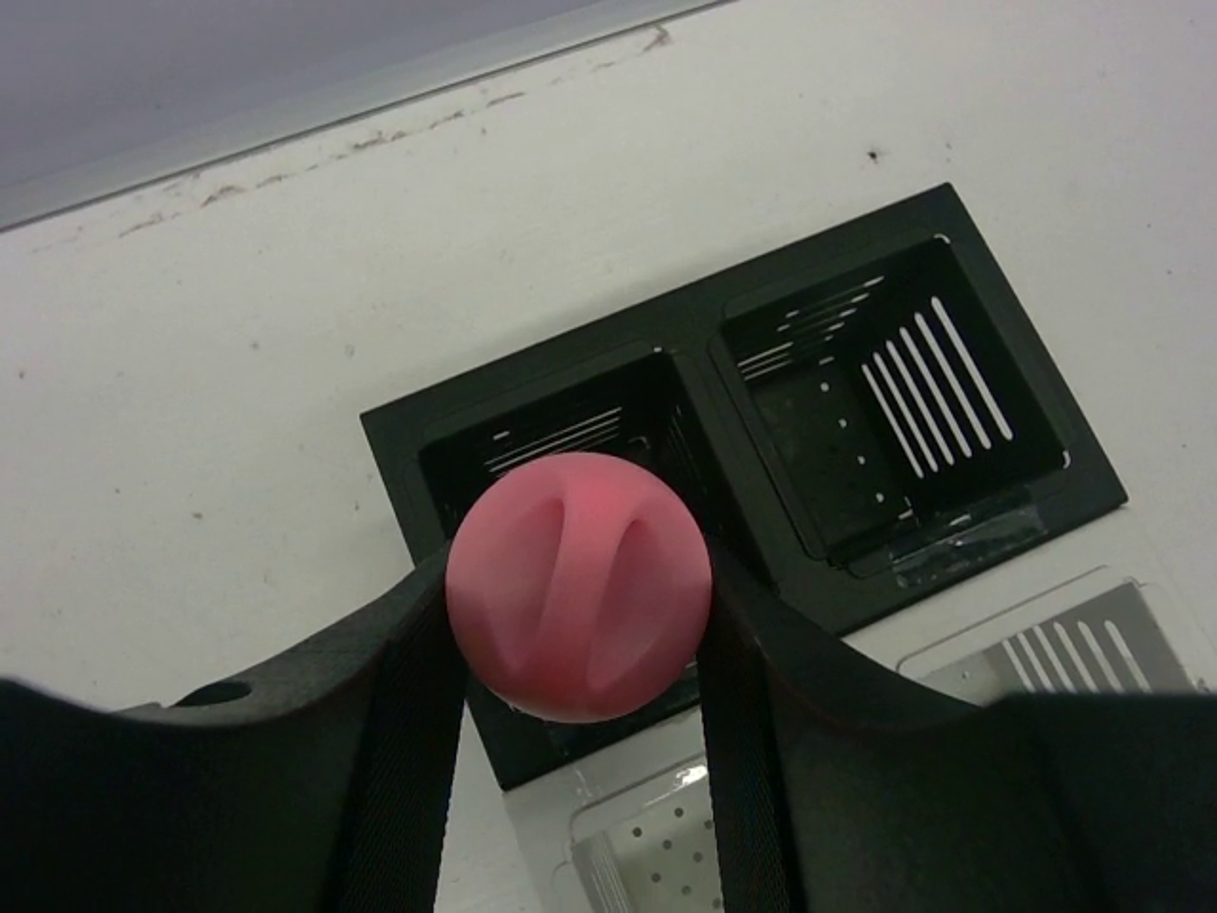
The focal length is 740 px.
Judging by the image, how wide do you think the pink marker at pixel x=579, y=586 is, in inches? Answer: 1.7 in.
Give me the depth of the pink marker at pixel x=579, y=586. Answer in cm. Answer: 10.3 cm.
